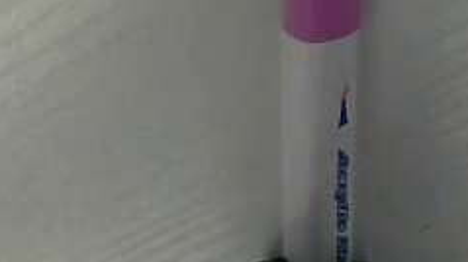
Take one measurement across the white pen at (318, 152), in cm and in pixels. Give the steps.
Actual size ≈ 1.3 cm
Opposite edges: (283, 152), (356, 152)
Apparent size = 356 - 283 = 73 px
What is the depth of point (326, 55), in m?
0.13
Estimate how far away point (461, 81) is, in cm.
13.5
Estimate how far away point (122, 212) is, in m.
0.15
